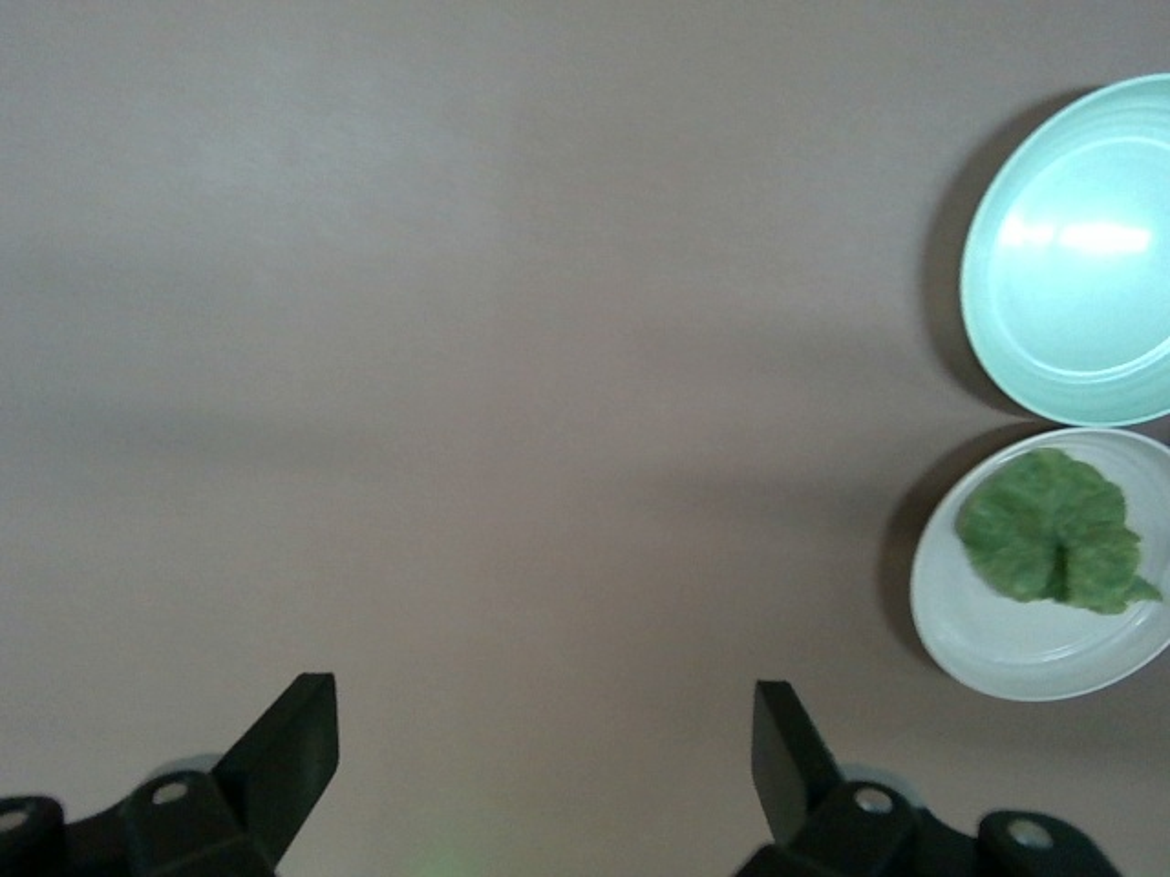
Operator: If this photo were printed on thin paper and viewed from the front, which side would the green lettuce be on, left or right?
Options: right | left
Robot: right
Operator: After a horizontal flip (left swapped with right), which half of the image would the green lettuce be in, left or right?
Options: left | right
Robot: left
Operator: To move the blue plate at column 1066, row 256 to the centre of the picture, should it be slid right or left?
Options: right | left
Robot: left
